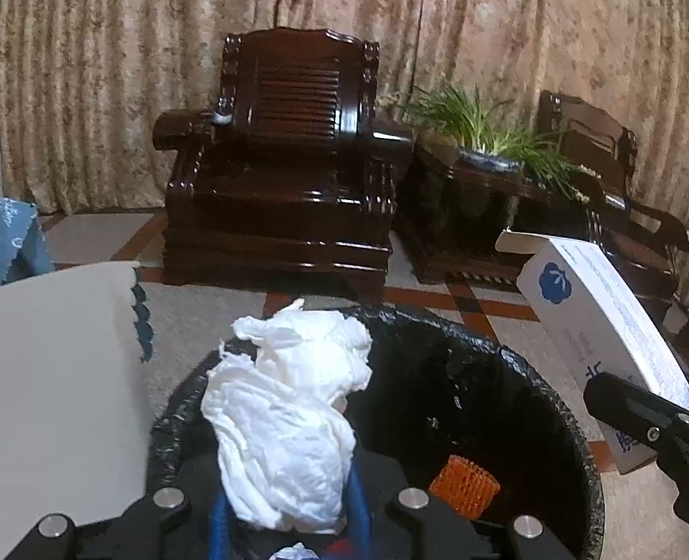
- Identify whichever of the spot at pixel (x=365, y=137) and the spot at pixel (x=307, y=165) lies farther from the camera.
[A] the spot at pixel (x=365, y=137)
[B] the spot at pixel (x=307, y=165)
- [B]
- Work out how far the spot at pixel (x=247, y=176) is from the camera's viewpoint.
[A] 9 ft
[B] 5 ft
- [B]
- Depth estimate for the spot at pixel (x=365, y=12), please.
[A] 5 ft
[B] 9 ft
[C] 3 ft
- [A]
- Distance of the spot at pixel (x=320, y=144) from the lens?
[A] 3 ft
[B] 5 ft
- [B]
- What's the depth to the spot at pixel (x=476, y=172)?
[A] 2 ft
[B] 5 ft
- [B]
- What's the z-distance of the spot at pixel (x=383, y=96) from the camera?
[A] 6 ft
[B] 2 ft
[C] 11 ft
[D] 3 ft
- [A]
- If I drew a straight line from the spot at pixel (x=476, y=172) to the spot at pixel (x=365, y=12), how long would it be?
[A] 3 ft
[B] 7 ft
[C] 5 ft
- [A]
